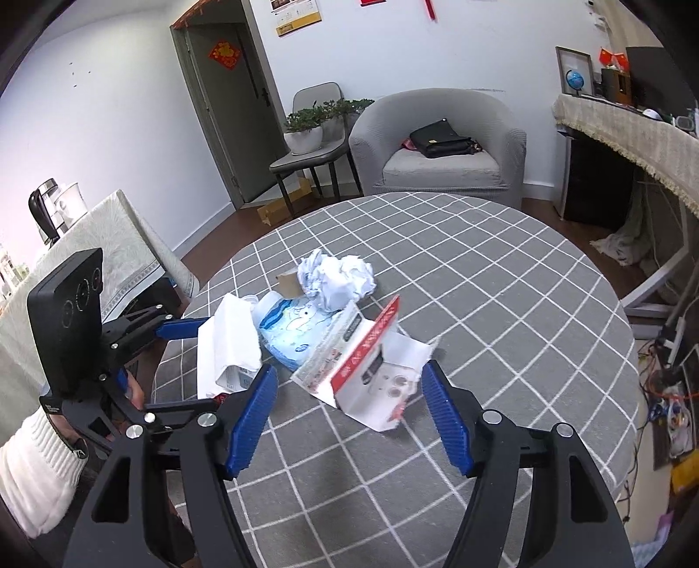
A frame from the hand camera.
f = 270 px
The spot at pixel column 281, row 81 is more remote from the camera than the spot at pixel column 432, row 78 by 272 mm.
In camera coordinates, the spot at pixel column 366, row 191 has a depth of 1103 mm.
The picture puts the card box near column 371, row 380 at a depth of 183 mm.
The distance from the camera to the spot at pixel column 352, row 439 is 153 mm.
The spot at pixel column 332, row 432 is at a depth of 159 mm.
Of the spot at pixel column 563, row 304 and the spot at pixel column 264, row 464, the camera is closer to the spot at pixel column 264, row 464.
